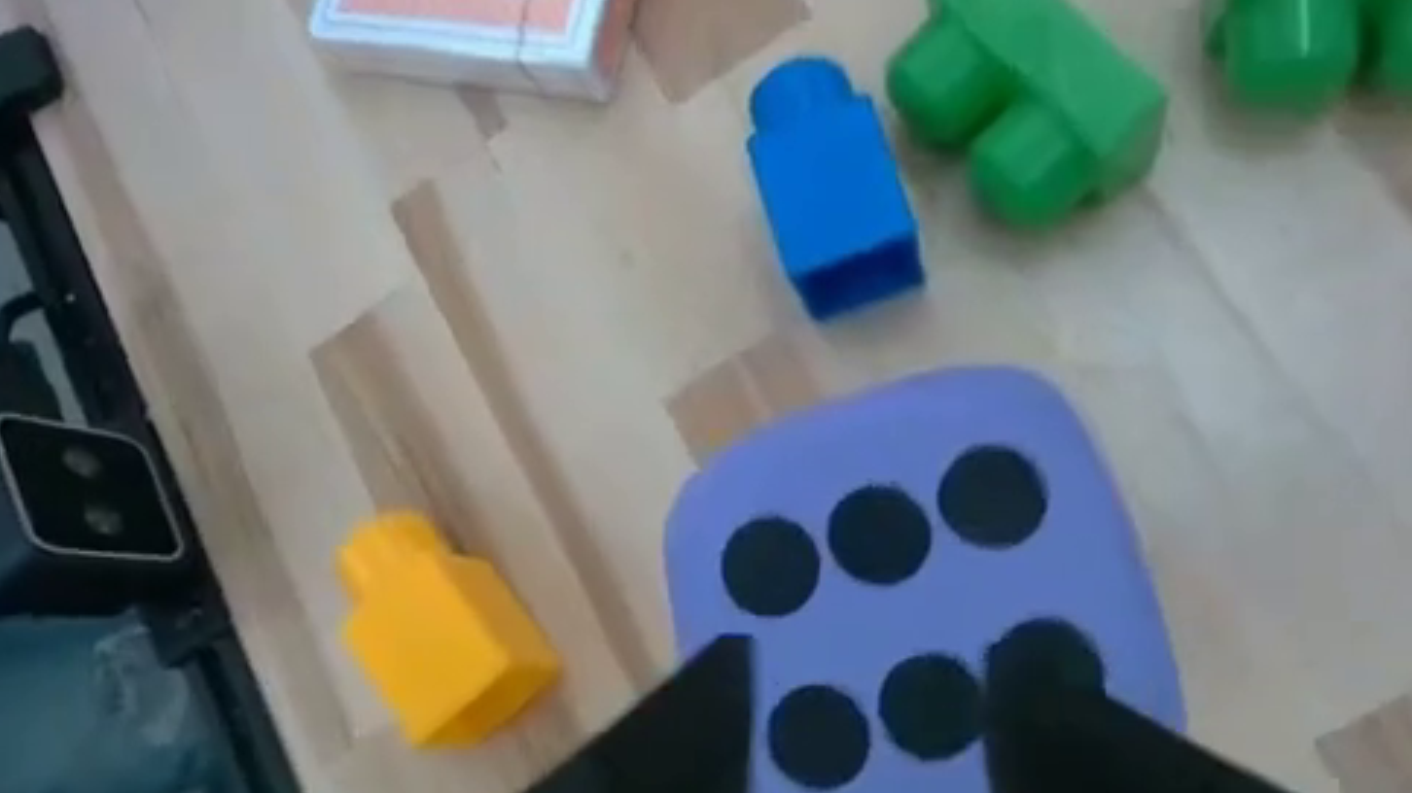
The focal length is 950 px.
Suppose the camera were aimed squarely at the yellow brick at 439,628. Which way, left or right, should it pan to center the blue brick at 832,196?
right
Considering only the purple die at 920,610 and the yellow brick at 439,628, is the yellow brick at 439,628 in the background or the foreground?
the background
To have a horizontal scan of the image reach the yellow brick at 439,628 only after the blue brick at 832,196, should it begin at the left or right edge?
right
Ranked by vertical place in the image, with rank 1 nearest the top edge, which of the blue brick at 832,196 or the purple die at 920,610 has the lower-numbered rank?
the blue brick
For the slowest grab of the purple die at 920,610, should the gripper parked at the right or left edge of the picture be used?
left
